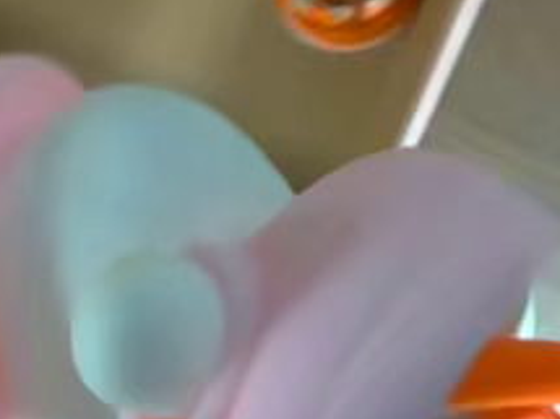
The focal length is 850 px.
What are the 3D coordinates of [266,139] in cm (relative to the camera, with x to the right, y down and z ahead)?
(-0.5, -2.9, 34.2)

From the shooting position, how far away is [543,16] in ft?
1.066

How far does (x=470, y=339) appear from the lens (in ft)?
0.310

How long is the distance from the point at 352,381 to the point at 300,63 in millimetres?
254

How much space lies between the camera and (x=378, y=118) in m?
0.339

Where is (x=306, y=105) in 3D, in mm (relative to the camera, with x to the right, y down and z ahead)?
(10, -42, 338)

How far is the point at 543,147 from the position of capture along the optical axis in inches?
13.48

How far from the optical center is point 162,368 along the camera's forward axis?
0.092 m

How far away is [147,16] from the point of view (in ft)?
1.071

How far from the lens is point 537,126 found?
34.0 centimetres

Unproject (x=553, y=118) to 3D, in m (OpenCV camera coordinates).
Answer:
(0.108, -0.037, 0.338)

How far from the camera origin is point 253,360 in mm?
92

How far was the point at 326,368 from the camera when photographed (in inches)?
3.52
